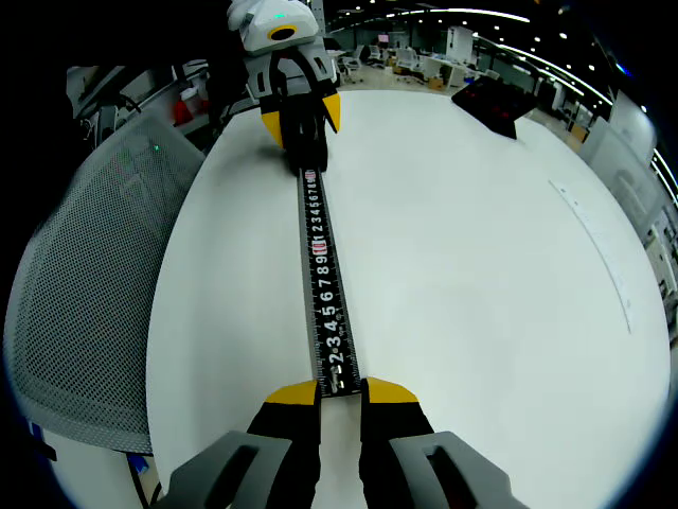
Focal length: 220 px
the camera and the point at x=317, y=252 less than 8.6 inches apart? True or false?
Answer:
true
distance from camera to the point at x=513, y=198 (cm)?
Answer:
19.5
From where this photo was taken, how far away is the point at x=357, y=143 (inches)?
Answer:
10.7
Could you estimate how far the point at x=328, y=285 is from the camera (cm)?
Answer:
15.1
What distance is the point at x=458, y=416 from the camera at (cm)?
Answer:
10.4
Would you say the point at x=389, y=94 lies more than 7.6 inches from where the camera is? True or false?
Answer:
true
